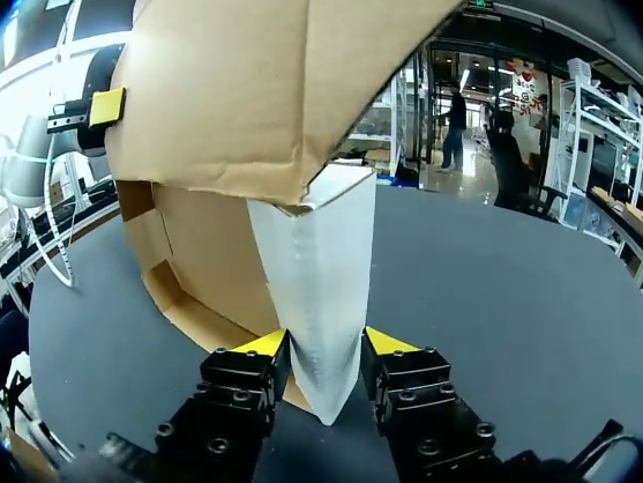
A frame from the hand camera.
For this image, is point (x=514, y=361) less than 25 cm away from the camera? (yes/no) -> Yes.
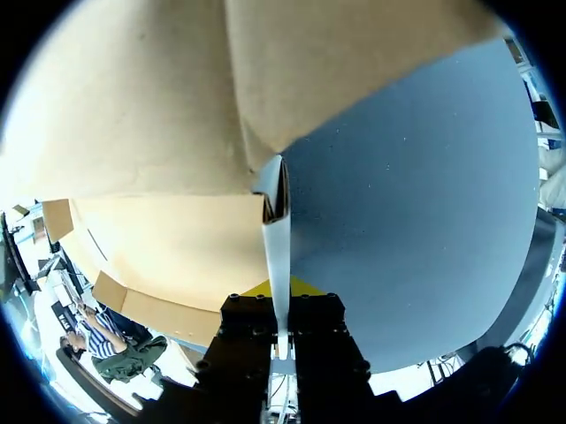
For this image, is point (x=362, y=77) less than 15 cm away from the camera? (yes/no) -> Yes.
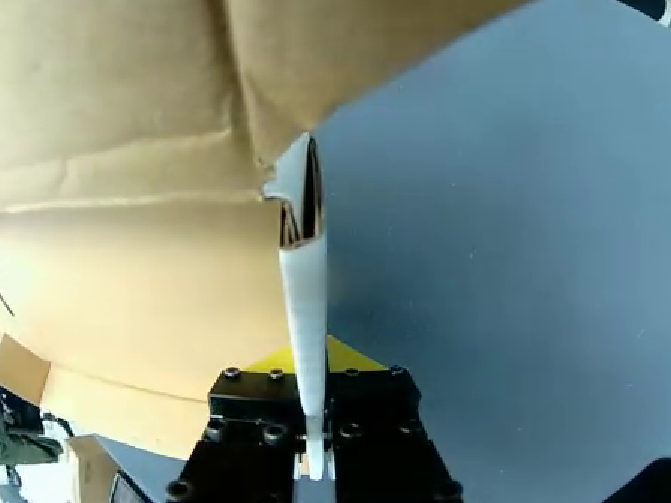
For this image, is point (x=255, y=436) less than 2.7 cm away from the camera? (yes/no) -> No.
